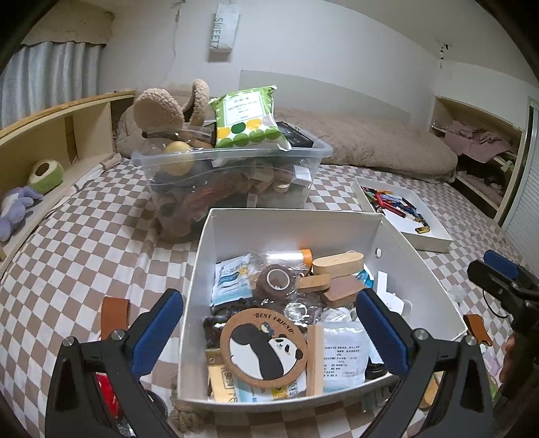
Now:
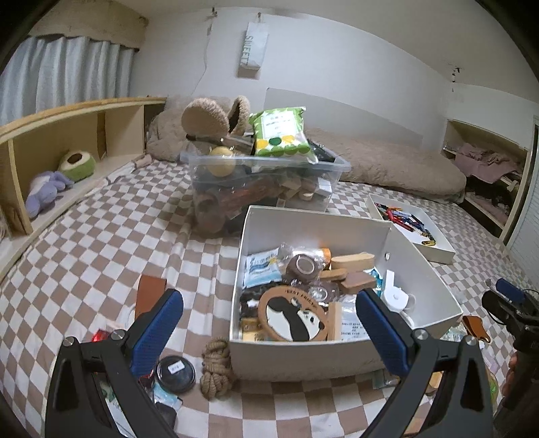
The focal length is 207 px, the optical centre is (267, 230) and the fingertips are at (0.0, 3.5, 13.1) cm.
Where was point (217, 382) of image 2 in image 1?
[186, 420]
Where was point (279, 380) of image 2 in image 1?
[255, 412]
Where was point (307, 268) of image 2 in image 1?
[280, 282]
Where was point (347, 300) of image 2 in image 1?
[330, 316]
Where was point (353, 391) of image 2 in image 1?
[340, 417]
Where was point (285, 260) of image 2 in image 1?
[256, 271]
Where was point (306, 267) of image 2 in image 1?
[279, 281]
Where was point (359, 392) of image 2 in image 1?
[347, 416]
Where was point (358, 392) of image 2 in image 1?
[346, 417]
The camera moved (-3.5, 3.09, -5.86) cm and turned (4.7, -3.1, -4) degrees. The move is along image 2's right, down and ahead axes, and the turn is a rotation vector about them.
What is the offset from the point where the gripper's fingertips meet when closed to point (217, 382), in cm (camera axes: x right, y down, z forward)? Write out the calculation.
Match in image 1: (186, 420)
Lens distortion: too large to triangulate
Depth ≈ 18.0 cm
Right of the camera ≈ -5.6 cm
Down from the camera ≈ 16.9 cm
Offset = (right, down, depth) − fingertips = (-5.6, 16.9, 18.0) − (0.0, 3.5, 13.1) = (-5.6, 13.4, 4.9) cm
Between the fingers? no
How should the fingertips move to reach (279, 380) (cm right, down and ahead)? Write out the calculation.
Match in image 1: (255, 412)
Lens distortion: too large to triangulate
Depth ≈ 20.9 cm
Right of the camera ≈ 1.5 cm
Down from the camera ≈ 18.7 cm
Offset = (right, down, depth) − fingertips = (1.5, 18.7, 20.9) − (0.0, 3.5, 13.1) = (1.5, 15.2, 7.8) cm
Between the fingers? no
